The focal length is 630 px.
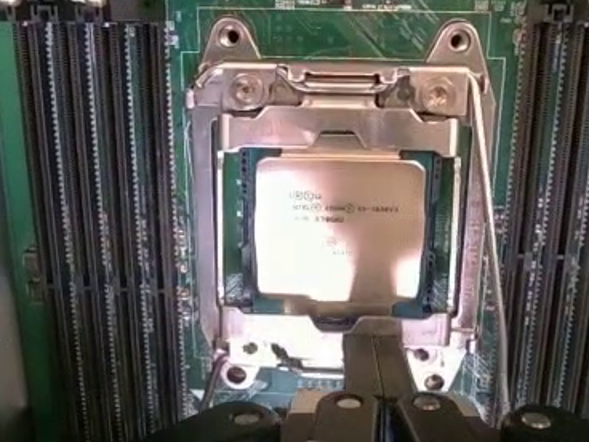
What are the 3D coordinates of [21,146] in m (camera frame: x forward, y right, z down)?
(0.165, -0.071, -0.020)

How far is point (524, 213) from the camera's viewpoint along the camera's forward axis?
0.517ft

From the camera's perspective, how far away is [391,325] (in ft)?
0.55

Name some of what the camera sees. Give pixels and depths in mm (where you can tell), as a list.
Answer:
- thin wire locking lever (492, 252)
- cpu cover (336, 120): 151 mm

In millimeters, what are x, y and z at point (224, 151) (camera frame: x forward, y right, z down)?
(157, -17, -17)

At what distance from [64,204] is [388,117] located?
8.7 centimetres

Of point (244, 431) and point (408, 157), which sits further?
point (408, 157)

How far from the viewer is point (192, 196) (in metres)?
0.17

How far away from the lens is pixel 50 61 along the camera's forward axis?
0.15 m

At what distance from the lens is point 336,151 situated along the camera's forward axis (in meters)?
0.15

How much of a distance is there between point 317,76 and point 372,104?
0.048 ft

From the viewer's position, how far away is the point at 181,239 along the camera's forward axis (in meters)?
0.17

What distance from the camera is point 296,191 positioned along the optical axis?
0.512ft

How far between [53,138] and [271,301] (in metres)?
0.07

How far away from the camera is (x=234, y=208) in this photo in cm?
16.2

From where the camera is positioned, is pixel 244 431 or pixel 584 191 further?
pixel 584 191

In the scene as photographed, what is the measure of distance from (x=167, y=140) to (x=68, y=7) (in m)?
0.04

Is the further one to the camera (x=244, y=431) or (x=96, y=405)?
(x=96, y=405)
